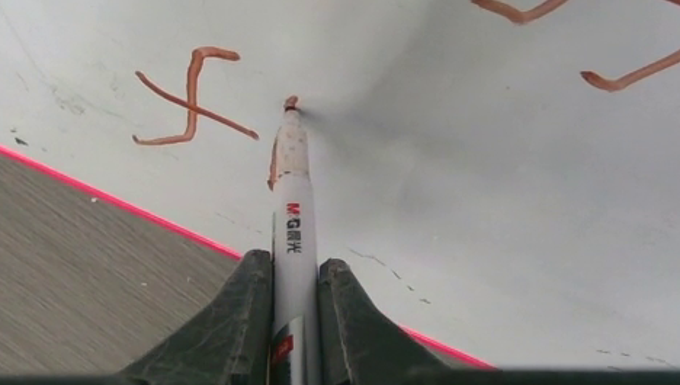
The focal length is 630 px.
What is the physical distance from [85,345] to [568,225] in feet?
0.849

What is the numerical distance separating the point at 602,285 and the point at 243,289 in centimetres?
12.7

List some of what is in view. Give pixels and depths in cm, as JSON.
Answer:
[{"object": "white marker", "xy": [289, 202], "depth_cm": 14.6}]

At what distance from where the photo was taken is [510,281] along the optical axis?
0.703ft

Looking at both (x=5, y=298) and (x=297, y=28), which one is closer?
(x=297, y=28)

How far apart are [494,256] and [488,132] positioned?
0.061 metres

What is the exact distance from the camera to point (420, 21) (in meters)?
0.135

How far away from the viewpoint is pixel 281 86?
0.171m

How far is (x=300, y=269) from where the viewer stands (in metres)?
0.131

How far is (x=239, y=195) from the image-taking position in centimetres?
23.3

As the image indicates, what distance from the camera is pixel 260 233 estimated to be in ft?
0.836

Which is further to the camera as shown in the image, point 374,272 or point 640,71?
point 374,272

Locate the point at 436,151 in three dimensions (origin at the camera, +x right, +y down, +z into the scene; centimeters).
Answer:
(2.6, -1.1, 17.1)

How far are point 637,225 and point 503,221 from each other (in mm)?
36

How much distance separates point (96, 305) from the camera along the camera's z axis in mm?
320

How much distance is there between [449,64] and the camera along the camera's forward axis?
14.3 cm

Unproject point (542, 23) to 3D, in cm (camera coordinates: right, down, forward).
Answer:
(4.0, -3.3, 12.6)
